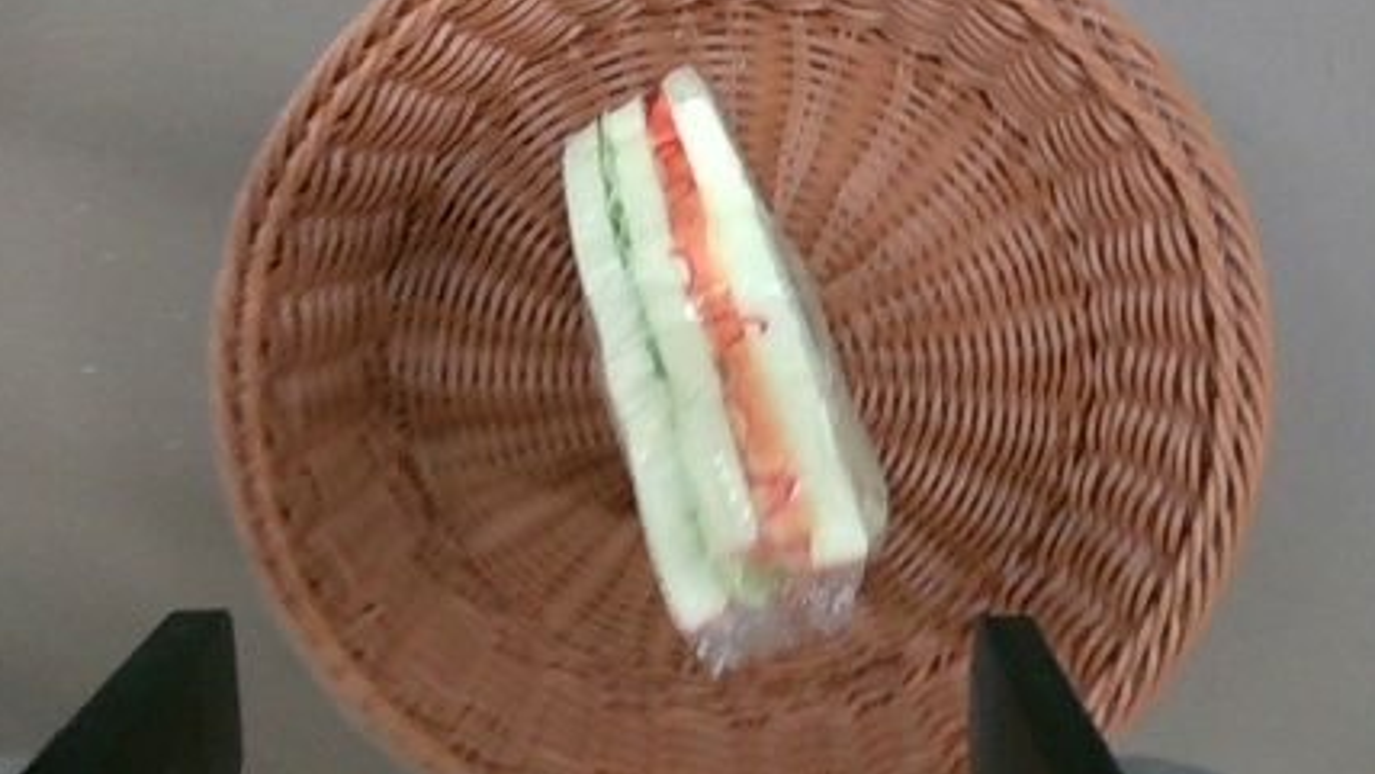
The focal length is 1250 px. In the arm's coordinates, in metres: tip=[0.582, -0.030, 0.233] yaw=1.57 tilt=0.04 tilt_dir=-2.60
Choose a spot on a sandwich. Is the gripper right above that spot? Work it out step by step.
Sandwich: at (714, 364)
Spot straight below the gripper: (664, 384)
Error right in the image: about 0.012 m
Error up in the image: about 0.005 m
Image right, in the arm's axes = (cos(yaw), sin(yaw)) = (cos(1.57), sin(1.57)) = (0.001, 1.000)
Image up, in the arm's axes = (-sin(yaw), cos(yaw)) = (-1.000, 0.001)
Move = error right * image right + error up * image up = 0.012 * (0.001, 1.000) + 0.005 * (-1.000, 0.001) = (-0.005, 0.012) m
New position = tip + move = (0.582, -0.030) + (-0.005, 0.012) = (0.577, -0.018) m
Length of the move = sqrt((-0.005)^2 + 0.012^2) = 0.013 m
Lined up (within 0.02 m)? 0.013 < 0.02, so yes
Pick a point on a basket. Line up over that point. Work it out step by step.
Basket: at (1052, 123)
Spot straight below the gripper: (664, 384)
Error right in the image: about 0.108 m
Error up in the image: about 0.057 m
Image right, in the arm's axes = (cos(yaw), sin(yaw)) = (cos(1.57), sin(1.57)) = (0.001, 1.000)
Image up, in the arm's axes = (-sin(yaw), cos(yaw)) = (-1.000, 0.001)
Move = error right * image right + error up * image up = 0.108 * (0.001, 1.000) + 0.057 * (-1.000, 0.001) = (-0.057, 0.108) m
New position = tip + move = (0.582, -0.030) + (-0.057, 0.108) = (0.525, 0.078) m
Length of the move = sqrt((-0.057)^2 + 0.108^2) = 0.122 m
Already lined up (within 0.02 m)? 0.122 >= 0.02, so no
